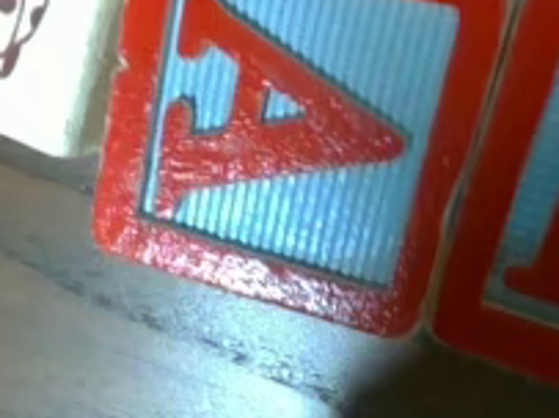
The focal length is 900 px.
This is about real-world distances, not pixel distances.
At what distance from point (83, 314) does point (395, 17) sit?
0.065m

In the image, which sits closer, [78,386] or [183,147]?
[183,147]

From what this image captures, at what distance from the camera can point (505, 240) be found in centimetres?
6.6

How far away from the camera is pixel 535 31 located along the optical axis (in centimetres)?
6.3

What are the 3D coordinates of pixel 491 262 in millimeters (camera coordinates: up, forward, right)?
(-4, 67, 16)

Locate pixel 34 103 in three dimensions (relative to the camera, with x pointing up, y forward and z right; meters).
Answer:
(0.009, 0.077, -0.021)

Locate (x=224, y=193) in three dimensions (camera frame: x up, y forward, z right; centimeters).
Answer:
(0.1, 7.3, -0.5)

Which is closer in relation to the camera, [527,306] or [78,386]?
[527,306]

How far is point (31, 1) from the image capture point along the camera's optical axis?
0.075 m

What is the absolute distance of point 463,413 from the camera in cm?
10.2

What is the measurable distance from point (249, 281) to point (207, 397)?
0.042 metres

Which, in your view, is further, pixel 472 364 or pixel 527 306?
pixel 472 364

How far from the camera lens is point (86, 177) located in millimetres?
111

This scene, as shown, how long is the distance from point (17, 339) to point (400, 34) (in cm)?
7.5

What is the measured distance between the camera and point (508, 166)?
6.6 cm

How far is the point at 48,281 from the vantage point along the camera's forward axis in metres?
0.115

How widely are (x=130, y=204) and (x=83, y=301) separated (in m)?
0.042

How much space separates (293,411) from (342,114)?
51mm

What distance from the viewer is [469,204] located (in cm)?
6.7

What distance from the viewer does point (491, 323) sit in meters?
0.068
